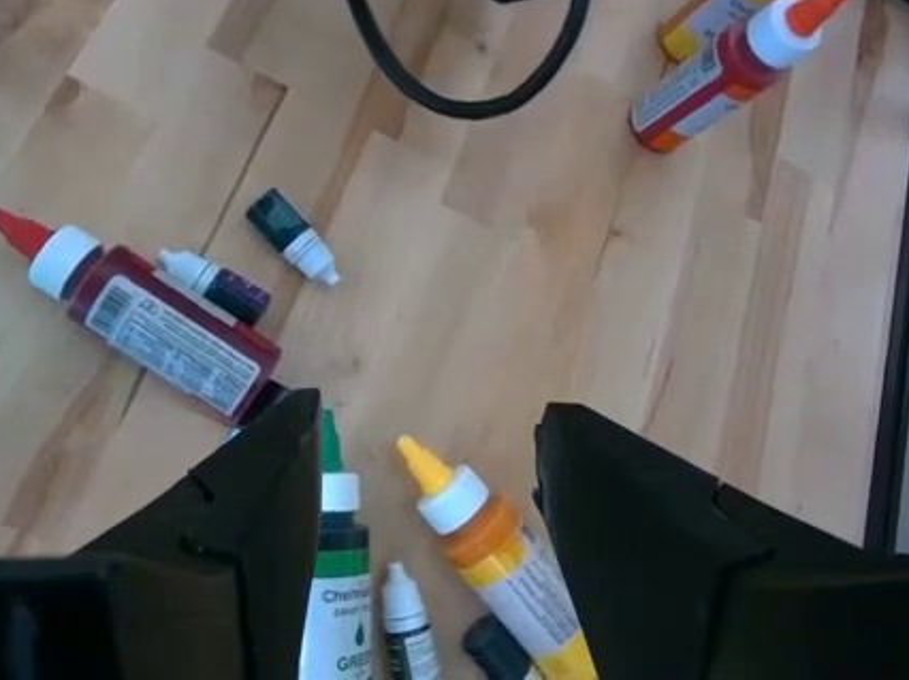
### The arm must reach the red bottle at pixel x=163, y=327, starting from the orange bottle at pixel x=500, y=555; which direction across the image is that, left or right? Return JSON.
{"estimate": "left"}

### For someone behind the camera facing the same way, is the red bottle at pixel x=163, y=327 on their left-hand side? Return JSON.
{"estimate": "yes"}

### If a scanner read the photo column by column starting from the right, which would it reach first: the orange bottle at pixel x=500, y=555 or the green bottle at pixel x=338, y=627? Return JSON.
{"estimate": "the orange bottle"}

